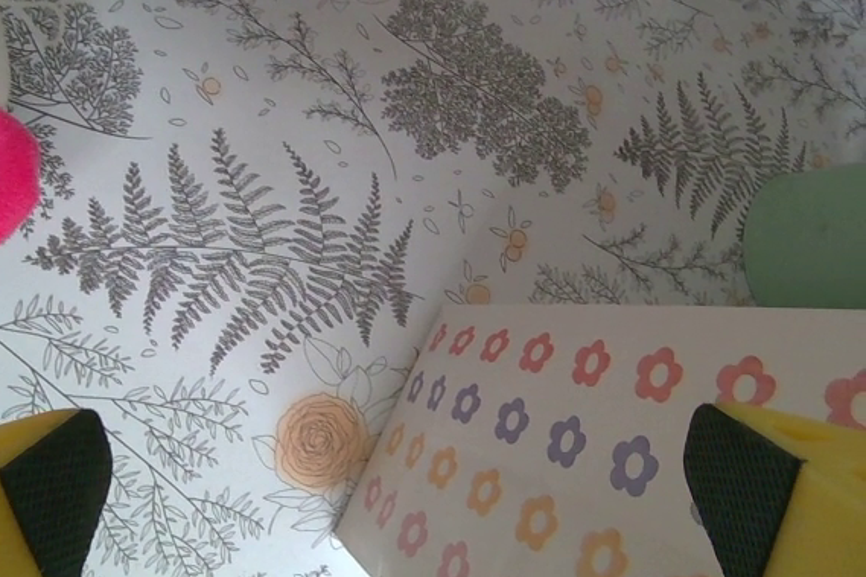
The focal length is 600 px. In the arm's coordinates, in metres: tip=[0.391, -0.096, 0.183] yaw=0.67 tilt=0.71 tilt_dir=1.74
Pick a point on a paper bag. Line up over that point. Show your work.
Paper bag: pixel (525, 463)
Spot straight below the gripper: (241, 359)
Offset right in the picture ≈ 0.072 m
Offset up in the picture ≈ -0.028 m
Picture right, in the arm's axes = (cos(yaw), sin(yaw)) = (cos(0.67), sin(0.67)) = (0.784, 0.621)
Picture up, in the arm's axes = (-sin(yaw), cos(yaw)) = (-0.621, 0.784)
Move = offset right * picture right + offset up * picture up = 0.072 * (0.784, 0.621) + (-0.028) * (-0.621, 0.784) = (0.074, 0.023) m
Goal = tip + move = (0.391, -0.096) + (0.074, 0.023) = (0.465, -0.073) m
Distance to move = sqrt(0.074^2 + 0.023^2) = 0.077 m
Lined up to begin with (within 0.02 m)? 0.077 >= 0.02, so no
